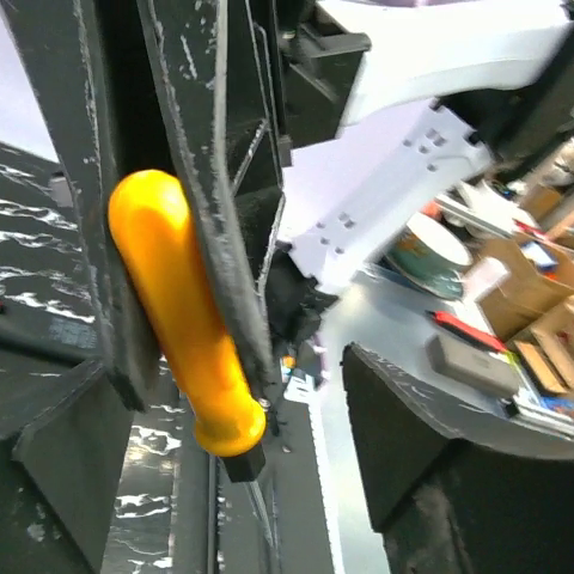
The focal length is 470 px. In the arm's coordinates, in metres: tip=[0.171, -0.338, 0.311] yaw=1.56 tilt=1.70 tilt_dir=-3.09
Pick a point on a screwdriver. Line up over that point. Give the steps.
Screwdriver: pixel (150, 212)
Where the gripper would land: below the image
Offset right in the image ≈ -0.044 m
Offset up in the image ≈ -0.029 m, after correcting for the viewing angle (in raw pixels, the point is above the landing spot)
Image right, in the arm's axes = (cos(yaw), sin(yaw)) = (cos(1.56), sin(1.56)) = (0.011, 1.000)
Image up, in the arm's axes = (-sin(yaw), cos(yaw)) = (-1.000, 0.011)
Move = offset right * image right + offset up * image up = -0.044 * (0.011, 1.000) + (-0.029) * (-1.000, 0.011) = (0.029, -0.044) m
Goal = tip + move = (0.171, -0.338) + (0.029, -0.044) = (0.200, -0.382) m
Distance to move = sqrt(0.029^2 + (-0.044)^2) = 0.053 m
Lined up before the move (within 0.02 m)? 0.053 >= 0.02, so no
